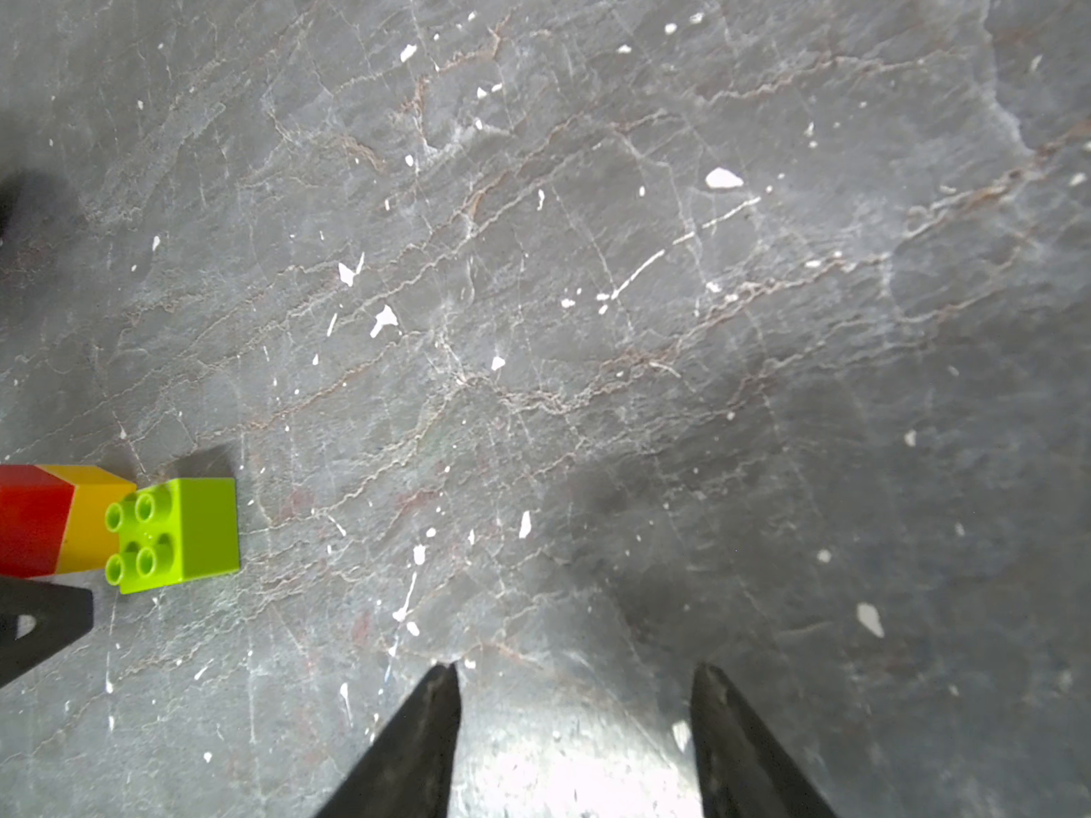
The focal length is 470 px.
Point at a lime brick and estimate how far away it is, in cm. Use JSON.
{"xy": [174, 524], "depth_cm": 15.3}
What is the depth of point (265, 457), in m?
0.169
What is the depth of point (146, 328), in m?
0.199
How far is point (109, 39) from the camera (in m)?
0.231
